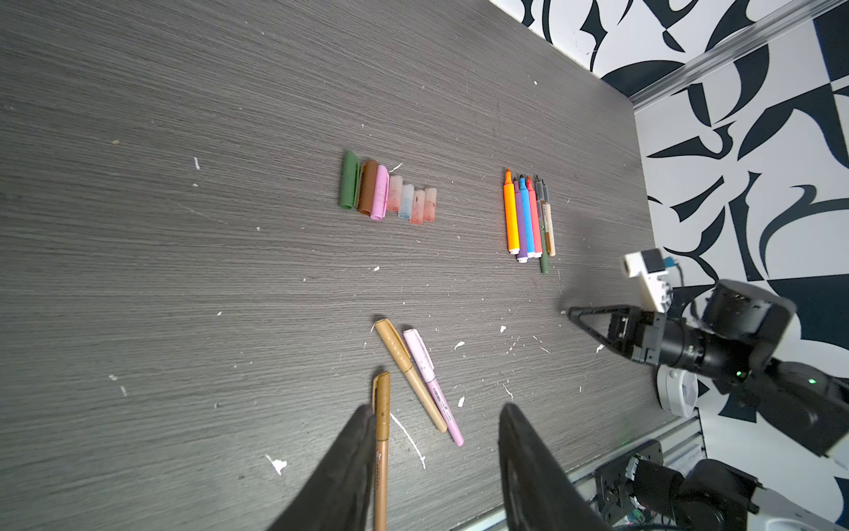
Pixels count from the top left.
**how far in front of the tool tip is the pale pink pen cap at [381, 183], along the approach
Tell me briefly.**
About 0.265m, forward only.

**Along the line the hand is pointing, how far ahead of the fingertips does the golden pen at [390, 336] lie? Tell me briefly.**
Around 0.177m to go.

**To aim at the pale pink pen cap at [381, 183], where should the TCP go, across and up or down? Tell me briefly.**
0.055m left and 0.006m up in the gripper's frame.

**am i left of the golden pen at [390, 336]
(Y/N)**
N

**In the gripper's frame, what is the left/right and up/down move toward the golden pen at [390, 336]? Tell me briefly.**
Move the gripper 0.043m left and 0.121m down.

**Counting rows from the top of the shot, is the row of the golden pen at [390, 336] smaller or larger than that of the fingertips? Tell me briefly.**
The row number is smaller for the golden pen at [390, 336].

